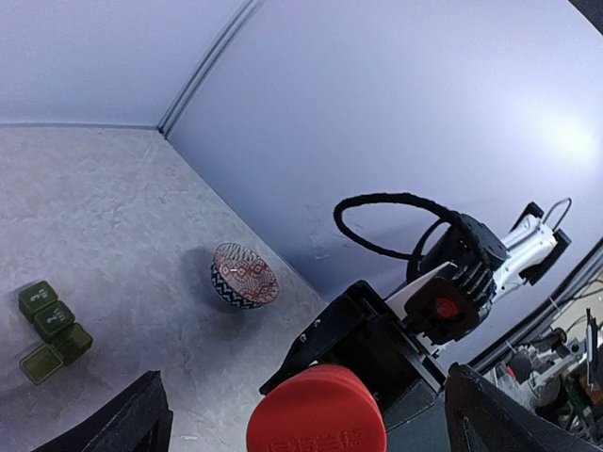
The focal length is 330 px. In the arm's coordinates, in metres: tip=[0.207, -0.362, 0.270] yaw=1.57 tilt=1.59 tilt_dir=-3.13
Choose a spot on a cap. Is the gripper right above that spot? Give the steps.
Cap: pixel (316, 412)
Going straight down, the gripper lands at: (261, 423)
Error right in the picture ≈ 0.013 m
Error up in the picture ≈ 0.003 m
Picture right, in the arm's axes = (cos(yaw), sin(yaw)) = (cos(1.57), sin(1.57)) = (0.001, 1.000)
Picture up, in the arm's axes = (-sin(yaw), cos(yaw)) = (-1.000, 0.001)
Move = error right · picture right + error up · picture up = 0.013 · (0.001, 1.000) + 0.003 · (-1.000, 0.001) = (-0.003, 0.013) m
New position = tip + move = (0.207, -0.362) + (-0.003, 0.013) = (0.204, -0.349) m
Distance to move = √((-0.003)² + 0.013²) = 0.013 m
Lined up (within 0.02 m)? 0.013 < 0.02, so yes
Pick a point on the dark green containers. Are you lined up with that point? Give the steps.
Dark green containers: pixel (52, 325)
Going straight down, the gripper lands at: (261, 423)
Error right in the picture ≈ -0.130 m
Error up in the picture ≈ 0.122 m
Picture right, in the arm's axes = (cos(yaw), sin(yaw)) = (cos(1.57), sin(1.57)) = (0.001, 1.000)
Picture up, in the arm's axes = (-sin(yaw), cos(yaw)) = (-1.000, 0.001)
Move = error right · picture right + error up · picture up = -0.130 · (0.001, 1.000) + 0.122 · (-1.000, 0.001) = (-0.122, -0.130) m
New position = tip + move = (0.207, -0.362) + (-0.122, -0.130) = (0.085, -0.492) m
Distance to move = √((-0.122)² + (-0.130)²) = 0.178 m
Lined up (within 0.02 m)? 0.178 ≥ 0.02, so no
